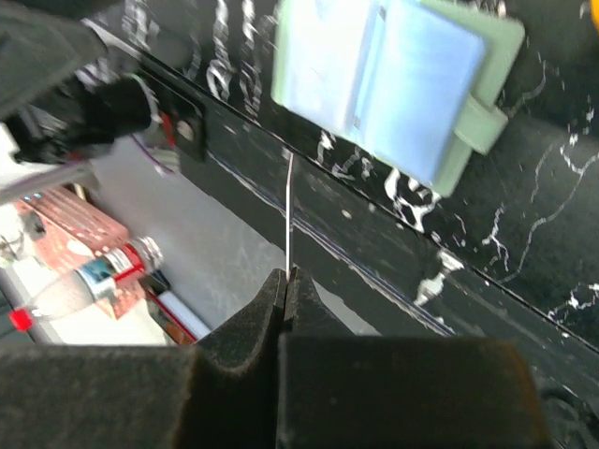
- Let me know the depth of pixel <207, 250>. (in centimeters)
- Depth: 56.2 centimeters.
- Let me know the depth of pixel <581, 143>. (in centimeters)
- Depth: 19.5 centimeters.
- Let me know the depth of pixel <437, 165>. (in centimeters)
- Depth: 24.2 centimeters.
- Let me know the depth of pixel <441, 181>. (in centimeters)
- Depth: 24.9 centimeters.
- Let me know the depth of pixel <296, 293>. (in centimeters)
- Depth: 11.3 centimeters.
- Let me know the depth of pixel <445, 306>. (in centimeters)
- Depth: 30.2 centimeters.
